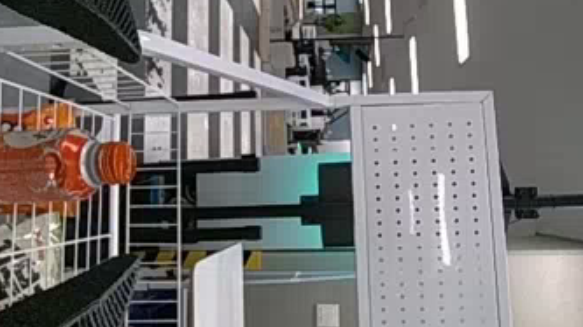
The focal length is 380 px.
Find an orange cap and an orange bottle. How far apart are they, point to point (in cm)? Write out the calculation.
Orange cap: pixel (116, 153), depth ≈ 32.3 cm
Orange bottle: pixel (35, 166), depth ≈ 30.9 cm
Gap across the image ≈ 6.2 cm
Depth gap = 32.3 - 30.9 = 1.4 cm
Distance = √(gap across the image² + depth gap²) = √(6.2² + 1.4²) = 6.4 cm
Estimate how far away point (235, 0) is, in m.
4.872
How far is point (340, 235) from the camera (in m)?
1.458
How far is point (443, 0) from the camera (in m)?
4.459
